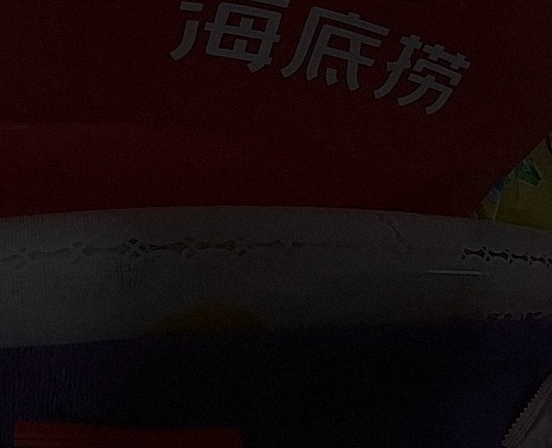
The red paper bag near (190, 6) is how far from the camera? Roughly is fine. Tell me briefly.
Estimated at 13 centimetres.

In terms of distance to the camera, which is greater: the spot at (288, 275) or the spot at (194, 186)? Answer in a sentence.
The spot at (194, 186) is the more distant one.

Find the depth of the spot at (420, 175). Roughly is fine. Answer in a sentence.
The depth is 20 centimetres.

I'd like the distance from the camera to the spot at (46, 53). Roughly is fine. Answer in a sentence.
It's about 13 centimetres away.

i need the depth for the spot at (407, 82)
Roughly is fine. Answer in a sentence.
It's 17 centimetres away.

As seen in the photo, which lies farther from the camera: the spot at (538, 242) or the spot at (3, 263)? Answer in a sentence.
That would be the spot at (538, 242).

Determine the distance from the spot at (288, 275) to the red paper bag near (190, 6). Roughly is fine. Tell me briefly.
Roughly 8 centimetres.

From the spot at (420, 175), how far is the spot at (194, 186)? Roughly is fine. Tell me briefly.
~9 centimetres

